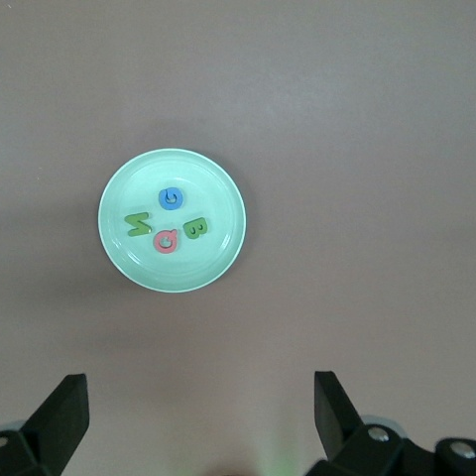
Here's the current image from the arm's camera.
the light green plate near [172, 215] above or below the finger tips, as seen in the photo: Above.
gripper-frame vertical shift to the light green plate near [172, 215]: Up 1.9in.
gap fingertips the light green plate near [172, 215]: 15.5in.
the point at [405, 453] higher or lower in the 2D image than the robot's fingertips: Lower.
